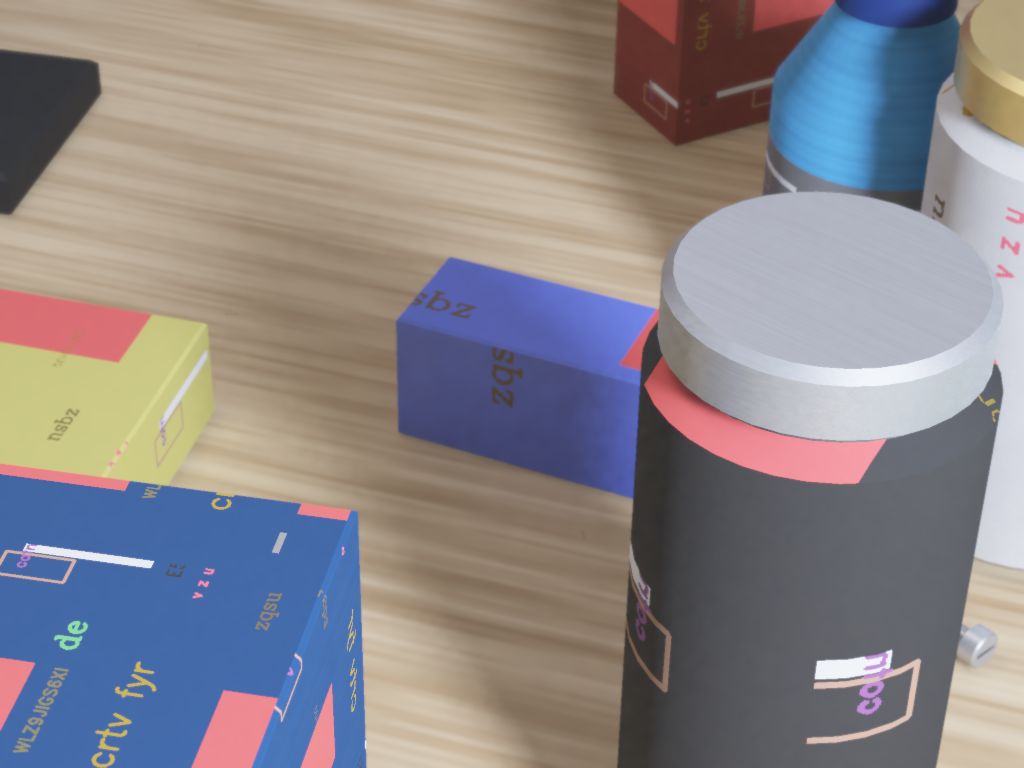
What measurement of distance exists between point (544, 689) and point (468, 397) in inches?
3.53

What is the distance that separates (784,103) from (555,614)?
0.450ft

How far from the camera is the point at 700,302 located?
0.376m

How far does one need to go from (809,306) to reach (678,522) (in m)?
0.045

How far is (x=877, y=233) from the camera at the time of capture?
1.293 ft

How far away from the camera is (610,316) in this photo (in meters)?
0.567

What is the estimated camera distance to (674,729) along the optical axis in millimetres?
418

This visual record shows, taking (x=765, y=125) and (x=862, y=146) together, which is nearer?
(x=862, y=146)

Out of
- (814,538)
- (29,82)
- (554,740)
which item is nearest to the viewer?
(814,538)

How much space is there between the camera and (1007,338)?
50.5cm

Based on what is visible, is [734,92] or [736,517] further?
[734,92]

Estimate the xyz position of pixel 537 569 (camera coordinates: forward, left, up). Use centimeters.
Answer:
(54.5, -0.6, -4.5)

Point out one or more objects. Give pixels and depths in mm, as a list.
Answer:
- jar (807, 487): 371 mm

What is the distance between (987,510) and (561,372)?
0.107 metres

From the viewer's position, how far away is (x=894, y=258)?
0.388 metres

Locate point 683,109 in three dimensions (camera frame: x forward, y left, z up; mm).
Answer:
(700, -53, 85)

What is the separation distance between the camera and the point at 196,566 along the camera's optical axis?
0.304 meters

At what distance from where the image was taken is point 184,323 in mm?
575
